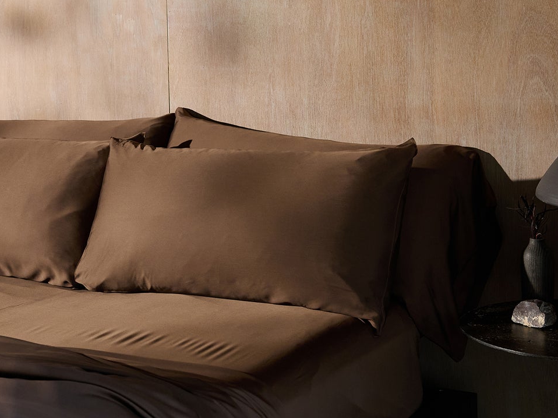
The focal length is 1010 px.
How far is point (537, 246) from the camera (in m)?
2.494
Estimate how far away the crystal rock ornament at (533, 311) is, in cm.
238.5
